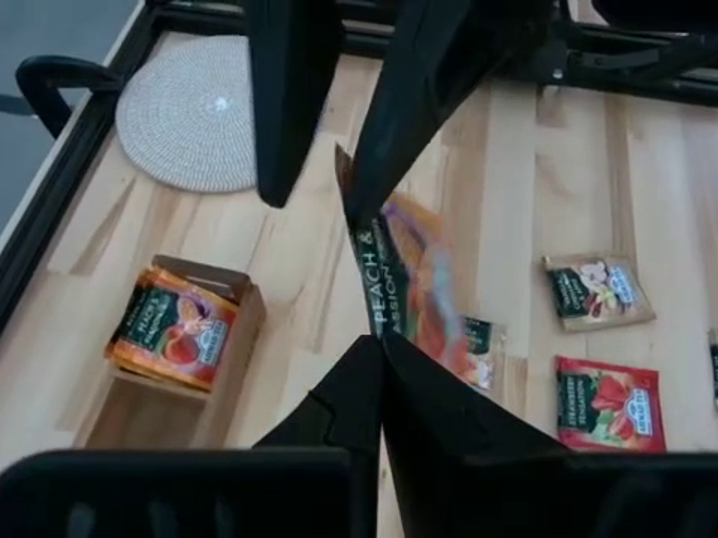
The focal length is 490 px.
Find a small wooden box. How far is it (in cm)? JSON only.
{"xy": [157, 416], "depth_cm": 34.0}
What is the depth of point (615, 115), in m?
0.471
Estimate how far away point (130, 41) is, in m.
0.494
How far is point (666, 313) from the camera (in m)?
0.381
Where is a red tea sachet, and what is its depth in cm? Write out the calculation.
Position in the image: (609, 395)
Edges: (558, 402), (659, 405)
Apparent span = sqrt((659 - 558)**2 + (405 - 402)**2) = 101 px
Actual span ~ 7.2 cm
Depth = focal length * actual span / apparent span = 490 * 7.2 / 101 = 34.9 cm
